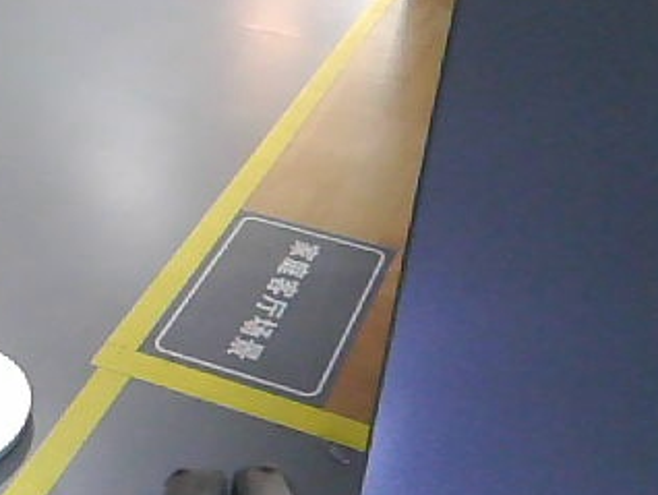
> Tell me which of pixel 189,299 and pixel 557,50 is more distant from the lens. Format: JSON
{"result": "pixel 189,299"}
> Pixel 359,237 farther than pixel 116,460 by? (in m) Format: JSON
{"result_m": 0.5}
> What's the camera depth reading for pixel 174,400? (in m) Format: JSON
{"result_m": 1.5}
